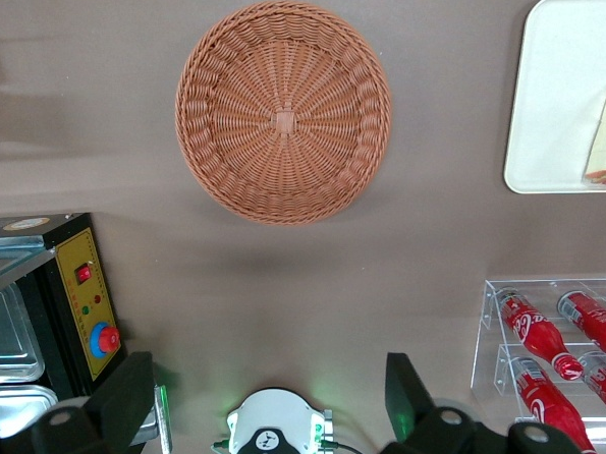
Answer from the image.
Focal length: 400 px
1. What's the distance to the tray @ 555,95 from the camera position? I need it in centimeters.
It's roughly 55.8 cm from the lens.
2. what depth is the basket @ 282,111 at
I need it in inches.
22.7 in.
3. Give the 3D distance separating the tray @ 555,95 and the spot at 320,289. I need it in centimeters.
It comes to 45.4 cm.
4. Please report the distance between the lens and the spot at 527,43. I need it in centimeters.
Looks like 53.8 cm.
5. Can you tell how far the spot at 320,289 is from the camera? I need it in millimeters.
Approximately 673 mm.
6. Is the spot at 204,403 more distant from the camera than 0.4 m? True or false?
true
